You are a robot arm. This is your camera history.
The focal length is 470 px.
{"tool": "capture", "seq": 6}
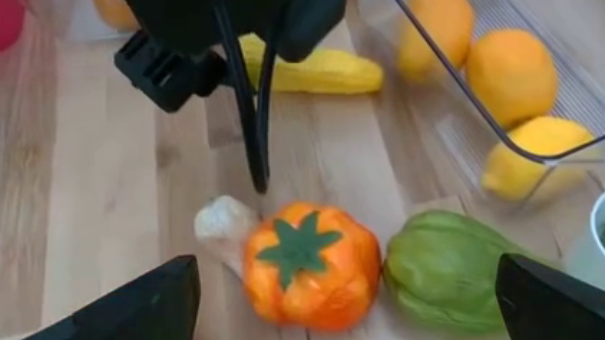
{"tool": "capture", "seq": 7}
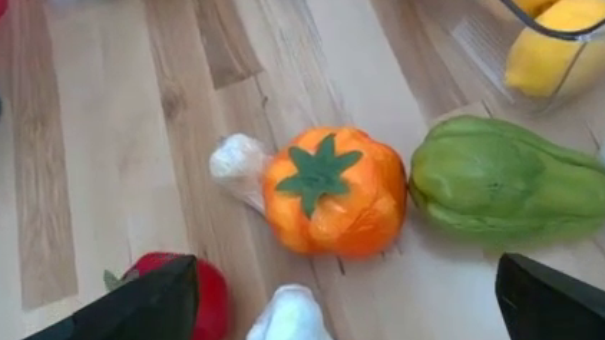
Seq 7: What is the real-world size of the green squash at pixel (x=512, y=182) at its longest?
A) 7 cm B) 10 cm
B)
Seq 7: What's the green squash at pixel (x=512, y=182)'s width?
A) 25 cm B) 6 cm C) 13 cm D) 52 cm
B)
